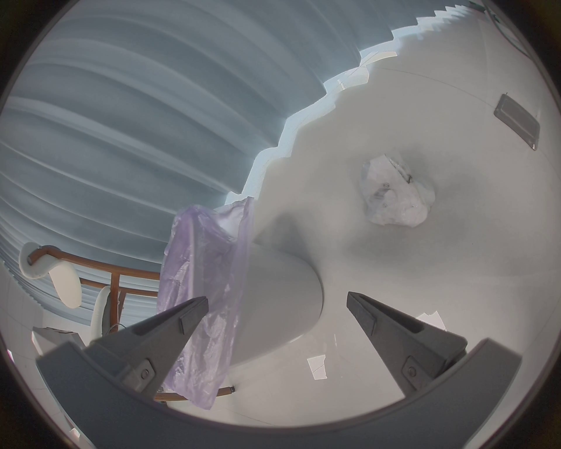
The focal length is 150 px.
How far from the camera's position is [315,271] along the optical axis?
0.298 meters

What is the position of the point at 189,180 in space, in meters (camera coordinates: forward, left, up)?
(0.507, 0.337, 0.165)

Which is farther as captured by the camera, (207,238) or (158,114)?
(158,114)

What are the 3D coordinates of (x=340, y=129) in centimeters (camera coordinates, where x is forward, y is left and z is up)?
(33.9, -15.9, 24.7)

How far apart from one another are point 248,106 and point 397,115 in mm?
396

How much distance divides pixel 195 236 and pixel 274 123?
480 mm

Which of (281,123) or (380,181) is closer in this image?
(380,181)

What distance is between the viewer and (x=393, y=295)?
183 millimetres

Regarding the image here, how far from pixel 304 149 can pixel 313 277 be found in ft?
1.131

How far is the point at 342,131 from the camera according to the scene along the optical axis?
1.099ft

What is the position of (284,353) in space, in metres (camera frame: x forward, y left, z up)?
(0.276, -0.011, -0.286)

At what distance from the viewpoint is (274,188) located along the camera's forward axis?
45.6 cm

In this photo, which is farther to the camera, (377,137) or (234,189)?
(234,189)

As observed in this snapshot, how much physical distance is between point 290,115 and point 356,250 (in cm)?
49.6

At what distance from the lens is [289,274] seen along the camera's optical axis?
0.219 metres

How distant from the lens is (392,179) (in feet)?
0.553

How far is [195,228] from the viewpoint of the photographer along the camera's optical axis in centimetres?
13.4

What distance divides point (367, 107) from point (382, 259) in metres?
0.366

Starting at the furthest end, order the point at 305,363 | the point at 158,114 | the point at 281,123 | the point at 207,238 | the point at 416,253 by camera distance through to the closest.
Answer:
the point at 281,123
the point at 158,114
the point at 305,363
the point at 416,253
the point at 207,238

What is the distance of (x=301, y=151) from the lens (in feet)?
1.365

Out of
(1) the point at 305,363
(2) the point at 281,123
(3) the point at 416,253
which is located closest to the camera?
(3) the point at 416,253

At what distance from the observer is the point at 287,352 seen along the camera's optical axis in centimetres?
27.2

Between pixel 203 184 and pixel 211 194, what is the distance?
0.050 metres
